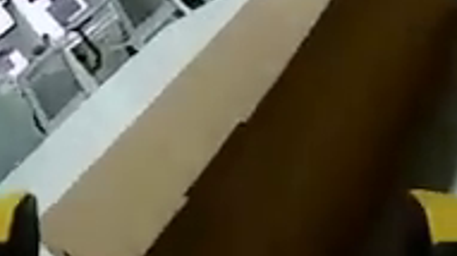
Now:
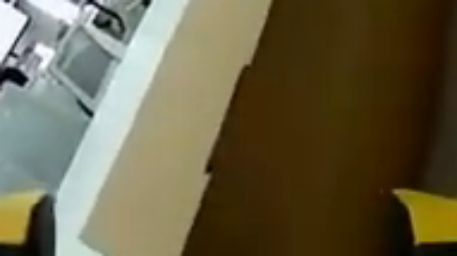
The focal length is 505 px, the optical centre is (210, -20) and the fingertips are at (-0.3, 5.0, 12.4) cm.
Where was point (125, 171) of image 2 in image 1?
[86, 192]
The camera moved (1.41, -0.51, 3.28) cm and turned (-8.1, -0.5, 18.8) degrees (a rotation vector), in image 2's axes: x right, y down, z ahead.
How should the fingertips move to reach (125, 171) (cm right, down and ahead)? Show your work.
Same point in image 1: (86, 192)
Lens distortion: too large to triangulate
Estimated depth ~ 25.1 cm
Right of the camera ~ -4.5 cm
Down from the camera ~ 10.1 cm
From the fingertips = (right, down, depth) - fingertips = (-4.5, 10.1, 25.1) - (-0.3, 5.0, 12.4) = (-4.2, 5.1, 12.7) cm
Is that point where the fingertips would close? no
